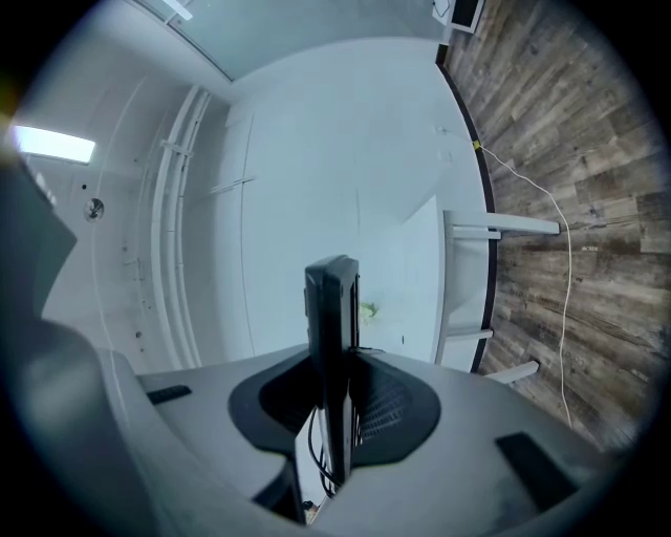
Prompt: Of the spot at pixel column 436, row 140 and the spot at pixel column 266, row 160, which is a longer way from the camera?
Response: The spot at pixel column 266, row 160 sits farther back.

Prompt: Find the distance between the spot at pixel column 214, row 303 and the camera. Round it.
Response: It's roughly 1.5 m from the lens.

Prompt: which is deeper the spot at pixel column 374, row 322 or the spot at pixel column 223, row 324
Response: The spot at pixel column 223, row 324 is farther.

Prompt: What is the Euclidean distance between the spot at pixel column 223, row 324 and the spot at pixel column 198, row 253? Round it.
Response: About 0.9 m.

Prompt: Estimate the real-world distance between the spot at pixel column 374, row 322 and the spot at pixel column 247, row 286. Round it.
Response: That's roughly 1.2 m.

Prompt: the camera and the spot at pixel column 247, row 286 less than 0.72 m apart?
Response: No

Prompt: What is the Euclidean distance between the spot at pixel column 436, row 140 and the spot at pixel column 266, row 160? Round it.
Response: Just about 1.4 m.

